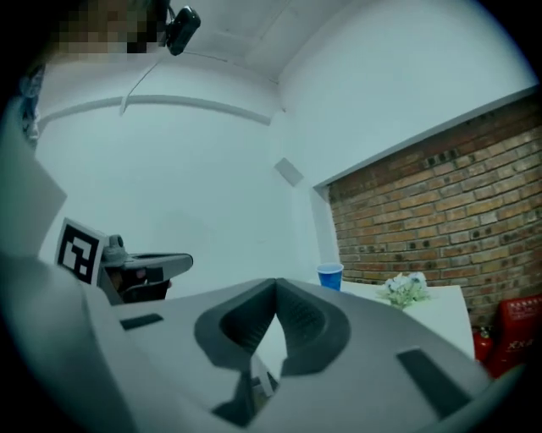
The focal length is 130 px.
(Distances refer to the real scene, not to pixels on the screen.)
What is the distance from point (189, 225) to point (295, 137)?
3.402 feet

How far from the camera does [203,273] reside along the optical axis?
576mm

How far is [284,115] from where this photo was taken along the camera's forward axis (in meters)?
1.000

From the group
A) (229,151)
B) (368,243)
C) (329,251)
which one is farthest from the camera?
(329,251)

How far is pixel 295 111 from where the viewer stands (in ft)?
3.235

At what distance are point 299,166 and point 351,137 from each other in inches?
16.38

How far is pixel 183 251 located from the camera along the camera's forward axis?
0.551 metres

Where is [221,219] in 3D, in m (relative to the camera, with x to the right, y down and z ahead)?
(-0.317, 0.023, 0.694)

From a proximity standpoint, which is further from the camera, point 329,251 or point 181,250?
point 329,251

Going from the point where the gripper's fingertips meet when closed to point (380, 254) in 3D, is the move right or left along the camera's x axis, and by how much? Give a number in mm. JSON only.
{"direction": "right", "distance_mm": 651}

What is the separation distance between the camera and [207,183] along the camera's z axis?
0.694m

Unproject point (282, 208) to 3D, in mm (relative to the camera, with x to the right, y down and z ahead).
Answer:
(40, -52, 941)

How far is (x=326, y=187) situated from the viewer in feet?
3.292

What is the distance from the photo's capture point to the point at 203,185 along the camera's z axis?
0.678 m

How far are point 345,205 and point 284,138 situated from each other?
699 millimetres

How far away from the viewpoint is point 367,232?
734 mm

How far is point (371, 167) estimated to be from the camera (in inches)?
27.14

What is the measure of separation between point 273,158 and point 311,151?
11.59 inches

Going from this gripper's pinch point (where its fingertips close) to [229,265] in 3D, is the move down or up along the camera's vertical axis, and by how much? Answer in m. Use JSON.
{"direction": "down", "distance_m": 0.227}

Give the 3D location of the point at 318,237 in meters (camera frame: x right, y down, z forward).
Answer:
(0.284, 0.151, 0.857)

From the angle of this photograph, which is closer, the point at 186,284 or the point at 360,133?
the point at 186,284

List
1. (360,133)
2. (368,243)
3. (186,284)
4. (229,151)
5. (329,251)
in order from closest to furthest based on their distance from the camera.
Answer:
(186,284), (360,133), (368,243), (229,151), (329,251)

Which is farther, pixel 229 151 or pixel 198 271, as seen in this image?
pixel 229 151

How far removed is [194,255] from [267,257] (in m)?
0.425

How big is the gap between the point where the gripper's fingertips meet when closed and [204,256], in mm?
641

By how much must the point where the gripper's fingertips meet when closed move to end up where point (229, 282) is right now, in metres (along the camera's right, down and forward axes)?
(-0.252, 0.314, 0.526)

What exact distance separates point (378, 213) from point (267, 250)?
0.741 meters
